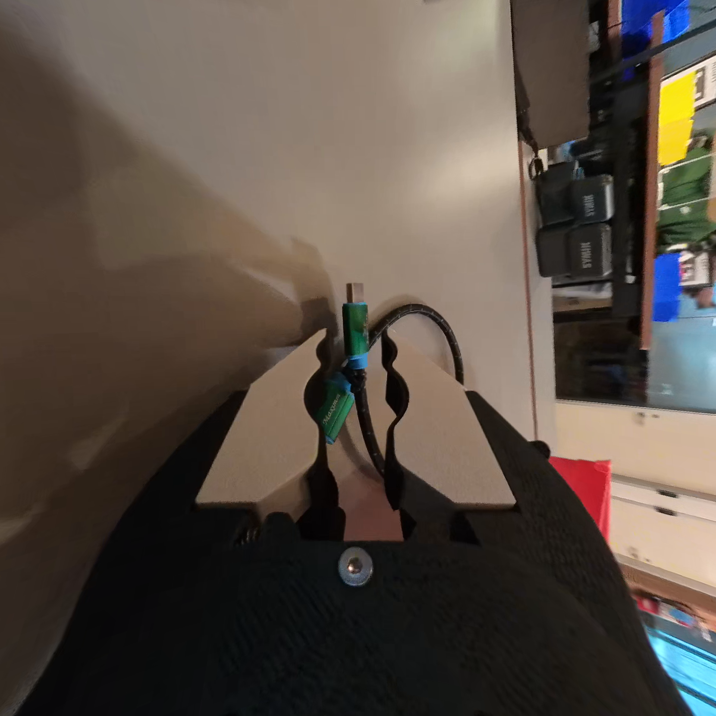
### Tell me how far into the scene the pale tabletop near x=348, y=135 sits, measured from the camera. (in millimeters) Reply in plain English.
The pale tabletop near x=348, y=135 is at a depth of 166mm.

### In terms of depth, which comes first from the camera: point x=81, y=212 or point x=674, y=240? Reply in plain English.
Point x=81, y=212 and point x=674, y=240 differ in depth, and the closer of them is point x=81, y=212.

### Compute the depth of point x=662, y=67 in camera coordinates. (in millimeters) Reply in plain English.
The range from the camera to point x=662, y=67 is 1053mm.

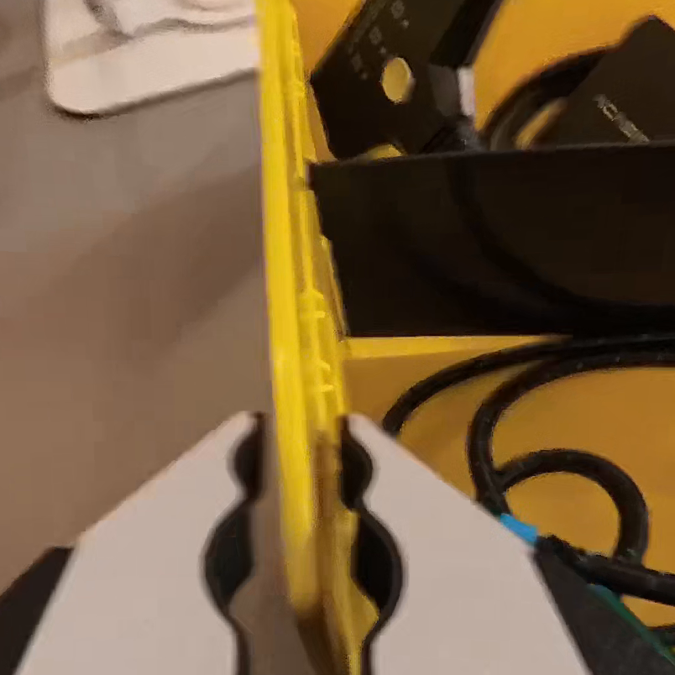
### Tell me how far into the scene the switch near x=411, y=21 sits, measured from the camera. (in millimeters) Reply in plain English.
The switch near x=411, y=21 is at a depth of 259mm.

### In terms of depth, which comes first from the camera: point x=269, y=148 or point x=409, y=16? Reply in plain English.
Point x=269, y=148 and point x=409, y=16 differ in depth, and the closer of them is point x=269, y=148.

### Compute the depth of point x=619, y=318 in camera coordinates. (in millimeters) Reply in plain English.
The range from the camera to point x=619, y=318 is 229mm.

